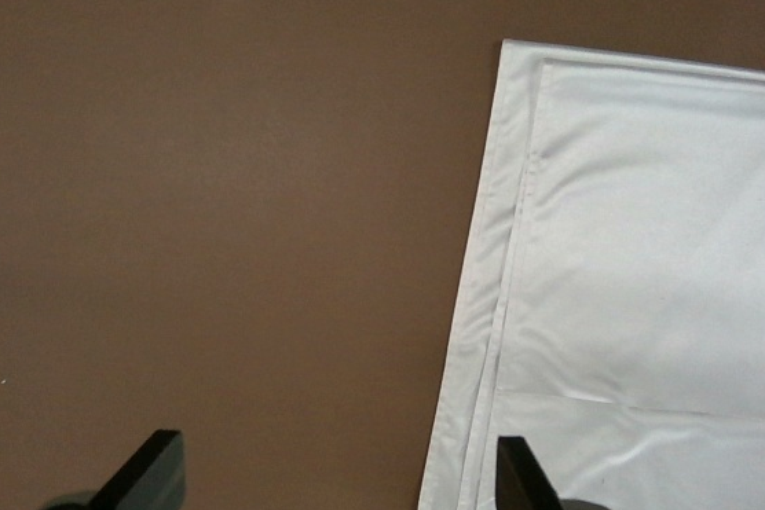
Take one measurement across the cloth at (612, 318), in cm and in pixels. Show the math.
Actual span ≈ 48.8 cm
Opposite edges: (612, 54), (612, 507)
Apparent span = 507 − 54 = 453 px
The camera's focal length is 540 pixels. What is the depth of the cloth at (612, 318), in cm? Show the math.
Distance from the camera = focal length × actual span ÷ apparent span = 540 × 48.8 ÷ 453 = 58.2 cm
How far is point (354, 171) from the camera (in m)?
0.579
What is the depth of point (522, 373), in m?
0.580
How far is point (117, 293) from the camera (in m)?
0.611
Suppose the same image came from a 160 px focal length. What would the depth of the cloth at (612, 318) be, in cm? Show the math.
Distance from the camera = focal length × actual span ÷ apparent span = 160 × 48.8 ÷ 453 = 17.2 cm
